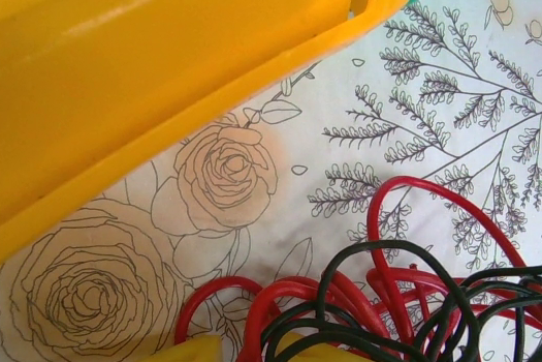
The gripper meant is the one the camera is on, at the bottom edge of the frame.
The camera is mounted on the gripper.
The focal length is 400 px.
1. Q: how far are the fingertips from the floral-print table cloth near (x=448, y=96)? Give it in metres. Just the number.
0.10
2. sideways move needed to align with the yellow bin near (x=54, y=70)? Give it in metres. Just the number. Use signs: + is left.
+0.02
